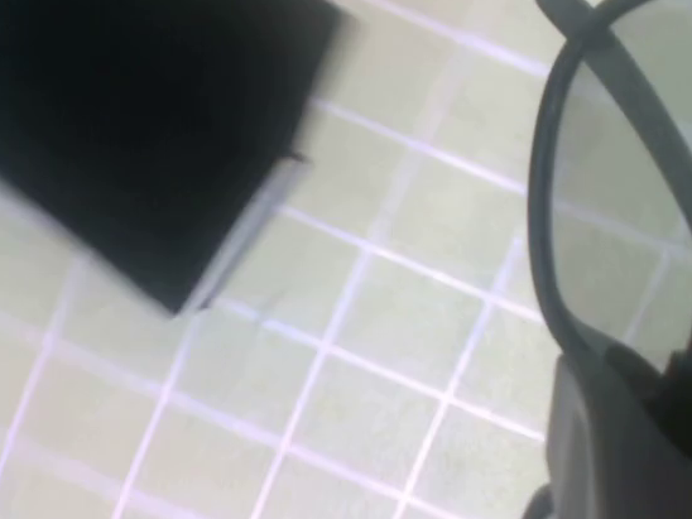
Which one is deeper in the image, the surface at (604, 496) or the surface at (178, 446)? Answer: The surface at (178, 446).
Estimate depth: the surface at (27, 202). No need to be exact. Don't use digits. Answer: Two hundred seventy-two millimetres.
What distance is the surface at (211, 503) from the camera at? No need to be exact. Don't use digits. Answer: Two hundred eighty-four millimetres.
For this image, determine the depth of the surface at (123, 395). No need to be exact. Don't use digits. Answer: Two hundred eighty-four millimetres.
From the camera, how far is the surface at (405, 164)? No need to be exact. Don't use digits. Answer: Two hundred seventy-two millimetres.
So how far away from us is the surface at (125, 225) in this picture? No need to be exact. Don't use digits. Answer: Two hundred fifty-four millimetres.
